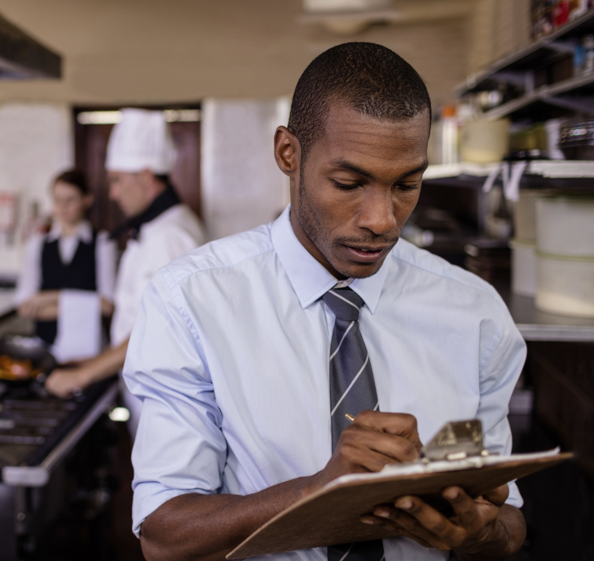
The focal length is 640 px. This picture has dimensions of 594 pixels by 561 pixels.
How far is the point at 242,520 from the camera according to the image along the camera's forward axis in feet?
3.10

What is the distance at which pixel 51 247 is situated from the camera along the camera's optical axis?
3.50 metres

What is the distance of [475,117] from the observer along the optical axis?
316 centimetres

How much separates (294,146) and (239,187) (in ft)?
13.9

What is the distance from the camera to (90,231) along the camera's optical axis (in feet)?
11.6

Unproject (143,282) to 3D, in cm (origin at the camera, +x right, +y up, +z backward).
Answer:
(-59, -1, -245)

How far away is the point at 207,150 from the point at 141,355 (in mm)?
4405

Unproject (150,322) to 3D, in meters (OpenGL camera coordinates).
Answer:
(-0.25, -0.07, -1.08)

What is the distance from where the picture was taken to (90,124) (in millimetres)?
5465

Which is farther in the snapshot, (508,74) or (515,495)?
(508,74)

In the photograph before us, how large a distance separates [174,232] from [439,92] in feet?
11.5

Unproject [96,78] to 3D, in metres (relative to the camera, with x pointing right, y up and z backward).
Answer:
(-1.66, 1.67, -5.27)

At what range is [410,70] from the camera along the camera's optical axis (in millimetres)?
1050

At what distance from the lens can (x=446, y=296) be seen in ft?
4.03

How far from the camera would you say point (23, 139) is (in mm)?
5293

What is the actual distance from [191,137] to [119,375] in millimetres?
3067

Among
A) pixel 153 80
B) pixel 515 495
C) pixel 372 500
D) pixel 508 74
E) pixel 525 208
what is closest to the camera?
pixel 372 500

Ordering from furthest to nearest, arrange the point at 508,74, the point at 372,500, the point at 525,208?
the point at 508,74
the point at 525,208
the point at 372,500

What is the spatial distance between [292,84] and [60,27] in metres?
1.95

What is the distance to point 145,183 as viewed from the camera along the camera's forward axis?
2.79 m

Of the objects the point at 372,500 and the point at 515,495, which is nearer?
the point at 372,500

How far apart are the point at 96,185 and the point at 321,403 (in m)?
4.81

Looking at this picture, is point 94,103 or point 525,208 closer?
point 525,208
